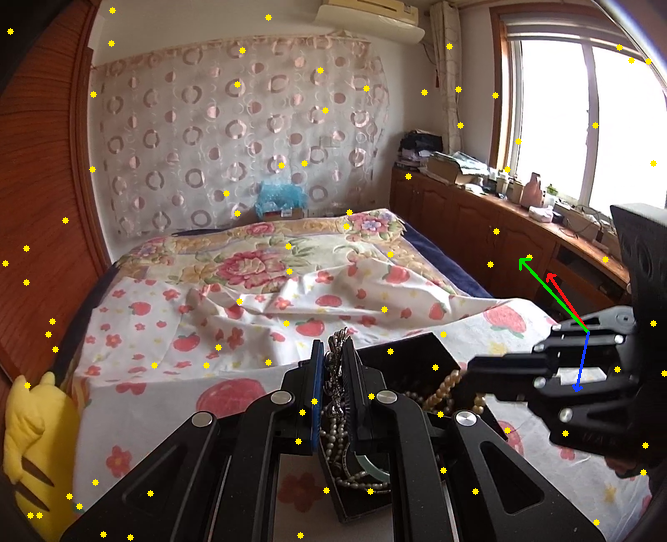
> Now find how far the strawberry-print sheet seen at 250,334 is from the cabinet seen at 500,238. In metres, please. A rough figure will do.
1.4
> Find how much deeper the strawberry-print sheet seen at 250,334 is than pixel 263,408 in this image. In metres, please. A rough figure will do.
0.5
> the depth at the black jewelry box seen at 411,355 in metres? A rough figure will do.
0.2
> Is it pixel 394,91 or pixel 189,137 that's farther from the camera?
pixel 394,91
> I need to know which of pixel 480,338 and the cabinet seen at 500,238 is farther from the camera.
cabinet seen at 500,238
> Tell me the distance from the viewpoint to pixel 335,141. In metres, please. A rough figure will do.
1.8
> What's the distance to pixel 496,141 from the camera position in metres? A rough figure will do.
1.4
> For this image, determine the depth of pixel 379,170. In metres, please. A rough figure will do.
2.0
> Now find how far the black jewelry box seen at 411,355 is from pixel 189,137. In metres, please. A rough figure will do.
1.9
